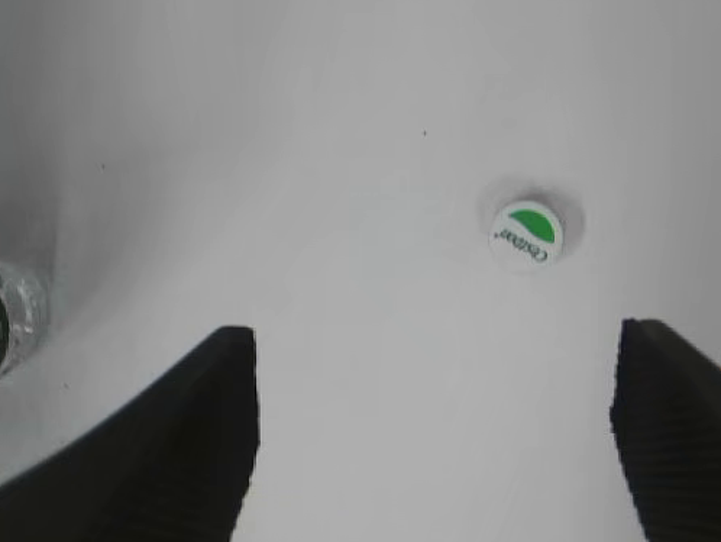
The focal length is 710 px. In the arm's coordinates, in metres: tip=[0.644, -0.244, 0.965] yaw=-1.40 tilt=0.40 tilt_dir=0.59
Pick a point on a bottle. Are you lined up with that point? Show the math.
Bottle: pixel (12, 292)
Spot straight below the gripper: (503, 264)
Error right in the image ≈ -0.224 m
Error up in the image ≈ -0.015 m
Image right, in the arm's axes = (cos(yaw), sin(yaw)) = (cos(-1.40), sin(-1.40)) = (0.170, -0.985)
Image up, in the arm's axes = (-sin(yaw), cos(yaw)) = (0.985, 0.170)
Move = error right · image right + error up · image up = -0.224 · (0.170, -0.985) + (-0.015) · (0.985, 0.170) = (-0.053, 0.218) m
New position = tip + move = (0.644, -0.244) + (-0.053, 0.218) = (0.591, -0.026) m
Length of the move = √((-0.053)² + 0.218²) = 0.224 m
Lined up (within 0.02 m)? 0.224 ≥ 0.02, so no
